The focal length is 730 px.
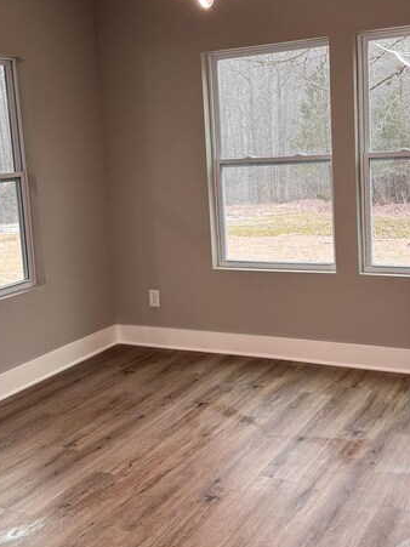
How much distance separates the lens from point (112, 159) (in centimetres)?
516

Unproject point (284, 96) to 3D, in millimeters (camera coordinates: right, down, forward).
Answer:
(501, -1118, 4541)

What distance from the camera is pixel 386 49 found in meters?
4.19

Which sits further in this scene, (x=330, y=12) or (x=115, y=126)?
(x=115, y=126)

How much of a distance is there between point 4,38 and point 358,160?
7.31 feet

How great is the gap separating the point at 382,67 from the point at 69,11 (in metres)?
2.09

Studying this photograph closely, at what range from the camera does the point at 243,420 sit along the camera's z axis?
385 centimetres

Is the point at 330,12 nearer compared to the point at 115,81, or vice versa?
the point at 330,12

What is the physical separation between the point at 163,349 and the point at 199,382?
30.4 inches

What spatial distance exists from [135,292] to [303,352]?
131 cm

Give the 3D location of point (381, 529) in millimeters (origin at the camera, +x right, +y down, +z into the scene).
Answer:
(648, 935, 2766)

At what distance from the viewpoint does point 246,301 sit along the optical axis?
191 inches

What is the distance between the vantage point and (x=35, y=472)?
3.38 meters

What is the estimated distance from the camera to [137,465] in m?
3.40

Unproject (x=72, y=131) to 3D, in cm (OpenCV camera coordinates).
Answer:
(-89, -95, 483)

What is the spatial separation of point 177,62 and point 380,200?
161 cm

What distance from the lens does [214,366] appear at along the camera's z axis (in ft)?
15.5

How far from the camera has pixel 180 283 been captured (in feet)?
16.6

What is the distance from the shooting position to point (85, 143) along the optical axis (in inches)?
196

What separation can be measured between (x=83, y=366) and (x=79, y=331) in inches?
10.4

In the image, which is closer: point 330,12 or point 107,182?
point 330,12
